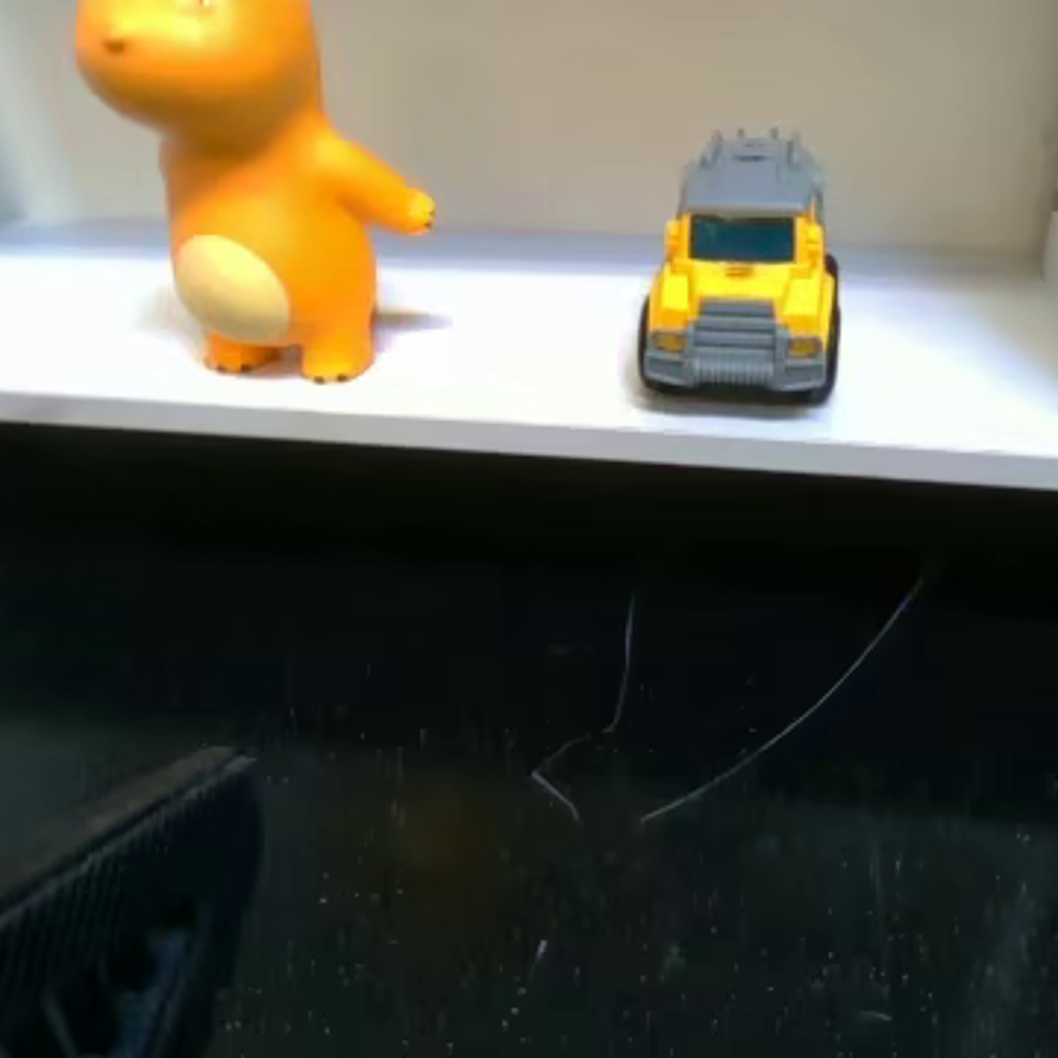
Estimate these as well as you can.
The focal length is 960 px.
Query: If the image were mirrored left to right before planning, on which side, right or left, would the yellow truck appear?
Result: left
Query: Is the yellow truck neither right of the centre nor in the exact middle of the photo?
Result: no
